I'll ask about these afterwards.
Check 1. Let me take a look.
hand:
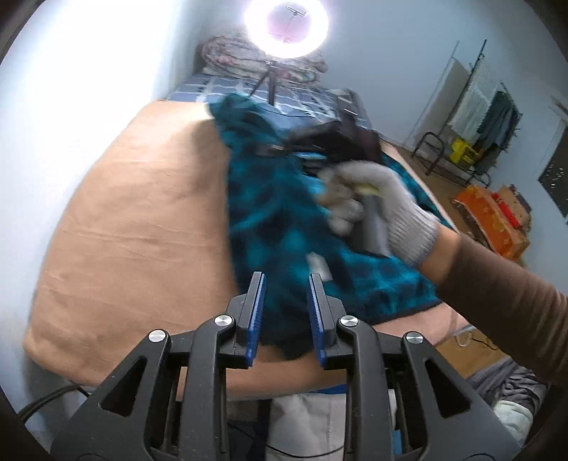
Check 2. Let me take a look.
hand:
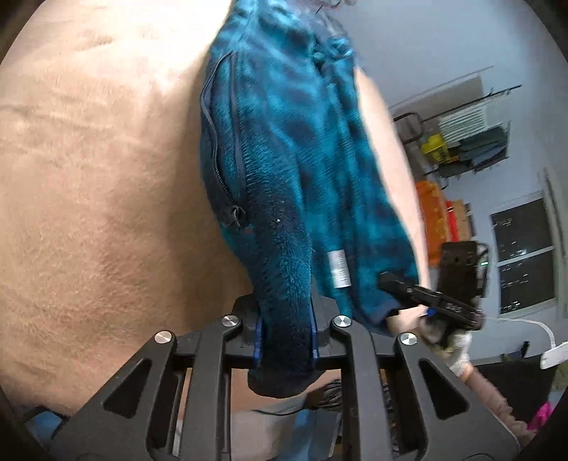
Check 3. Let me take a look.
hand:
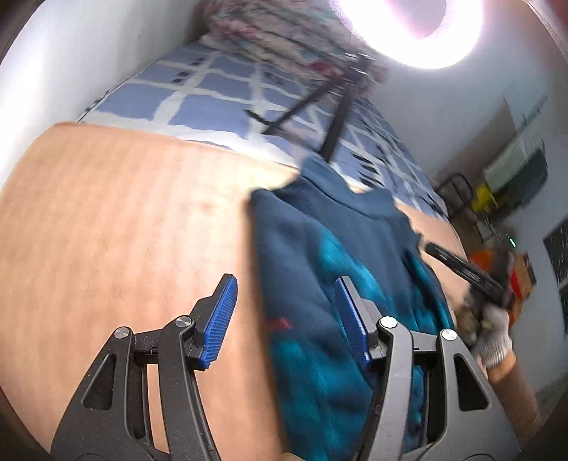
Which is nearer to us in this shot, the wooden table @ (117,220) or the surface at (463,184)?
the wooden table @ (117,220)
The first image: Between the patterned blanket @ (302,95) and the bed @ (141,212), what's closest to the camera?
the bed
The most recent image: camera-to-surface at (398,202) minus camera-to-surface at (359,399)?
roughly 305 millimetres
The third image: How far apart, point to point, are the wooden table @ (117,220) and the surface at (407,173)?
roughly 712 millimetres
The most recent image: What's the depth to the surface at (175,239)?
roughly 165 millimetres
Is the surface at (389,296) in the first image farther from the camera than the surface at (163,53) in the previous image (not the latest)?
yes
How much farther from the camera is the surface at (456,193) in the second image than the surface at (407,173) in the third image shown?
2103 millimetres
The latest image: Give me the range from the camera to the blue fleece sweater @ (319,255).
roughly 181 millimetres
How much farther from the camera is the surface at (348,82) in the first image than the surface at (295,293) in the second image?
1485 millimetres
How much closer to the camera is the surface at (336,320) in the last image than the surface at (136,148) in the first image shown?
223 millimetres
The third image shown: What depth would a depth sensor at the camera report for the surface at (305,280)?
roughly 162 millimetres
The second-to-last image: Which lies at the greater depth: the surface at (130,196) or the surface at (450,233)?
the surface at (450,233)
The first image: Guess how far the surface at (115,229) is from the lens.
roughly 248 millimetres
